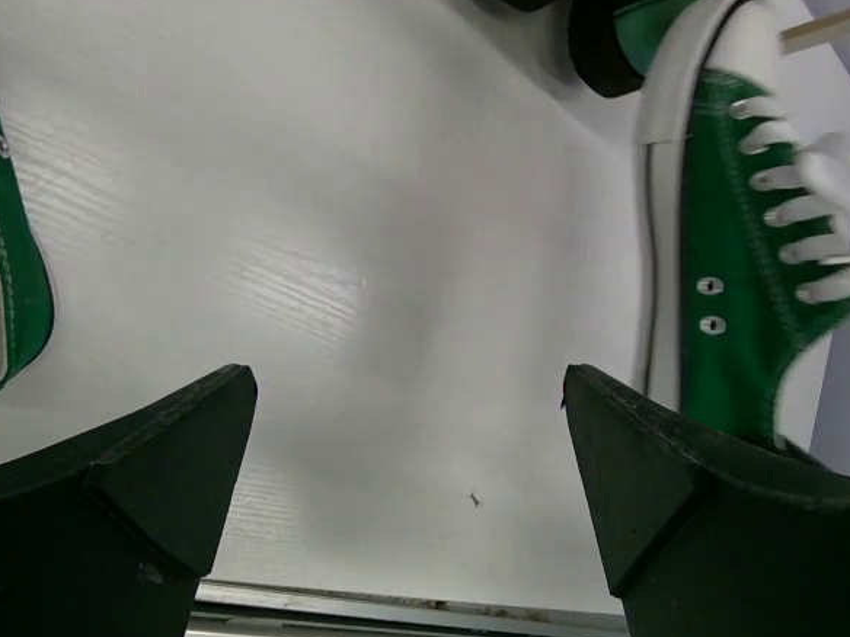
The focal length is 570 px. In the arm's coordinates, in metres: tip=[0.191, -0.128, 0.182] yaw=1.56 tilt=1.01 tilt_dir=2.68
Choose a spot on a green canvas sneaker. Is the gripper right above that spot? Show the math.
Green canvas sneaker: pixel (751, 271)
Going straight down, the gripper lands at: (228, 341)
Gap right in the picture ~ 0.177 m
Gap up in the picture ~ 0.032 m
Picture right, in the arm's axes = (cos(yaw), sin(yaw)) = (cos(1.56), sin(1.56)) = (0.011, 1.000)
Picture up, in the arm's axes = (-sin(yaw), cos(yaw)) = (-1.000, 0.011)
Move = gap right * picture right + gap up * picture up = 0.177 * (0.011, 1.000) + 0.032 * (-1.000, 0.011) = (-0.030, 0.177) m
New position = tip + move = (0.191, -0.128) + (-0.030, 0.177) = (0.161, 0.049) m
Distance to move = sqrt((-0.030)**2 + 0.177**2) = 0.180 m
Lined up (within 0.02 m)? 0.180 >= 0.02, so no
